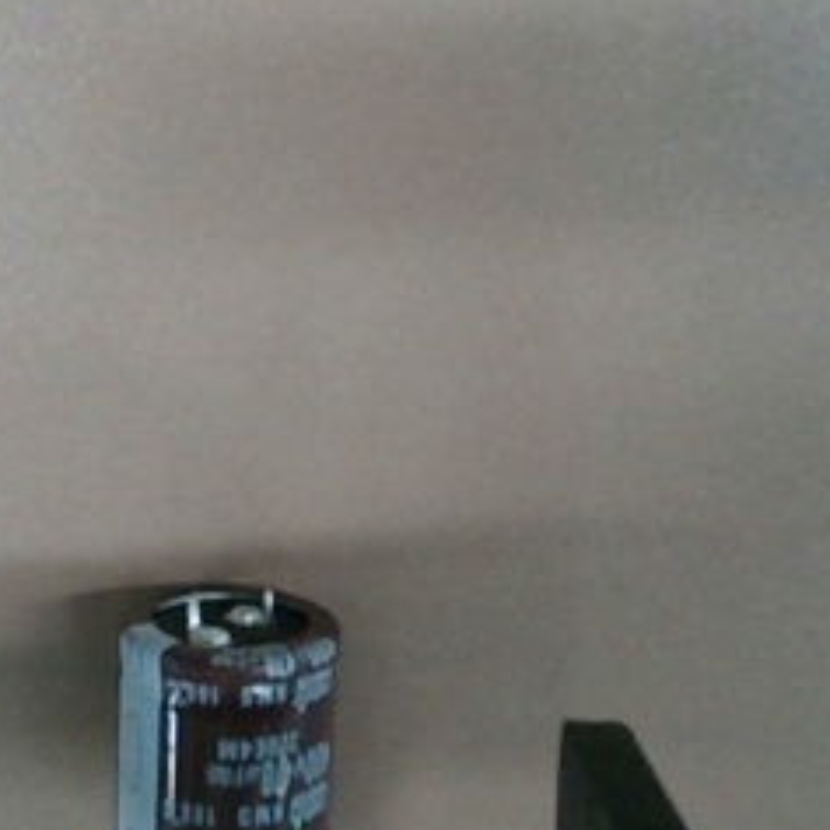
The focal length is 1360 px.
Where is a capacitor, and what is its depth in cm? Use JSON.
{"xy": [225, 670], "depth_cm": 17.2}
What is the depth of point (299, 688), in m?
0.174
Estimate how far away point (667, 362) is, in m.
0.195
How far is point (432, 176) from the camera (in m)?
0.193
